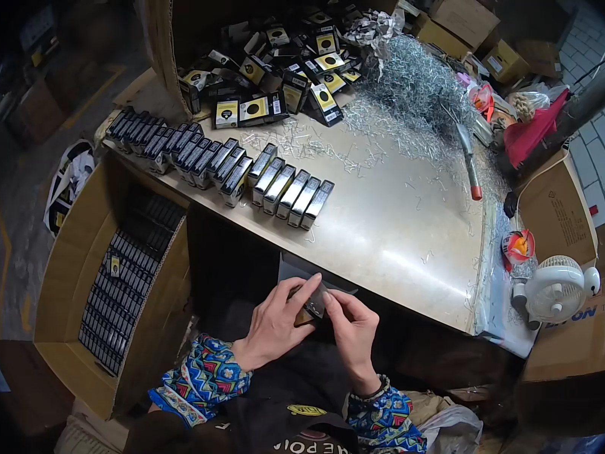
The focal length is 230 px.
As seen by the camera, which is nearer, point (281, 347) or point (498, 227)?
point (281, 347)

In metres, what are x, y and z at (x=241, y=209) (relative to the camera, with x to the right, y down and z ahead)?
(-0.105, -0.030, 0.388)

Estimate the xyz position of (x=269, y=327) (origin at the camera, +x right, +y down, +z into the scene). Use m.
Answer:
(-0.048, 0.138, 0.297)

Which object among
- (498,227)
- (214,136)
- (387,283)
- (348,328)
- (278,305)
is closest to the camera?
(348,328)

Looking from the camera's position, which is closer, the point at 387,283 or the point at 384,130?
the point at 387,283

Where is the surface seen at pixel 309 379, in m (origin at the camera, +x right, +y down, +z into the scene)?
(0.011, 0.367, 0.475)

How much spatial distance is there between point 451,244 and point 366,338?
1.031ft

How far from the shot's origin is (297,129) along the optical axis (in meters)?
0.464

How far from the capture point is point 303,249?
1.266 ft

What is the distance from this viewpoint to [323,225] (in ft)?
1.325

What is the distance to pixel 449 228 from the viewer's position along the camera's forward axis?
45.3 cm

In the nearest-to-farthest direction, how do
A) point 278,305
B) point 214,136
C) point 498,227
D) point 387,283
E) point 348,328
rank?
point 348,328, point 278,305, point 387,283, point 214,136, point 498,227

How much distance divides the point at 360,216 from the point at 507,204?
21.25 inches

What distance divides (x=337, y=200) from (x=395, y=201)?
130 mm

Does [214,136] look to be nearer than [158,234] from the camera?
Yes

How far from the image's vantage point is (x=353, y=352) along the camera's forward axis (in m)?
0.272

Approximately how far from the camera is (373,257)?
40.0 centimetres

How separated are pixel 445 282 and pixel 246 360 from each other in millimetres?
401

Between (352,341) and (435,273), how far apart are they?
9.89 inches

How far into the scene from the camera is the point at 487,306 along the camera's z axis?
1.320ft

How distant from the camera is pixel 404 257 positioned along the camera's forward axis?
0.410 meters

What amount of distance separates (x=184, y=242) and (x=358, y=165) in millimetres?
399

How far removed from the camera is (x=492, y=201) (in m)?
0.515
